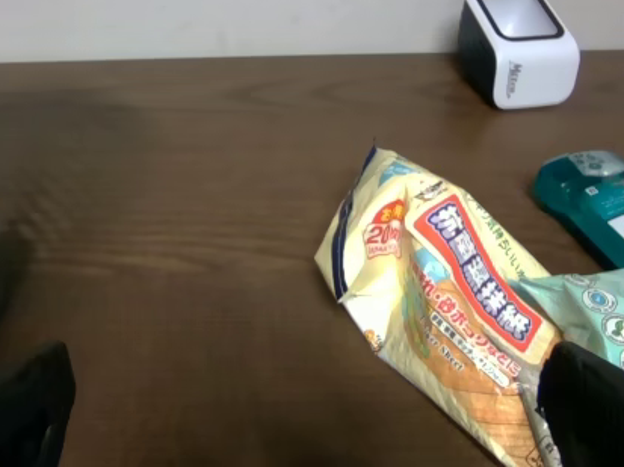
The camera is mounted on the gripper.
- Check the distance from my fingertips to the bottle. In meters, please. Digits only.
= 0.295
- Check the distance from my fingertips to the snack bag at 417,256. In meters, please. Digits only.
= 0.168
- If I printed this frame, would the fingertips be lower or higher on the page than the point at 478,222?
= lower
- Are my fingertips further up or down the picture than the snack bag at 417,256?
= down
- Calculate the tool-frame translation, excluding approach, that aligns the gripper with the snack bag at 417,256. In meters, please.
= 0.059 right, 0.067 down
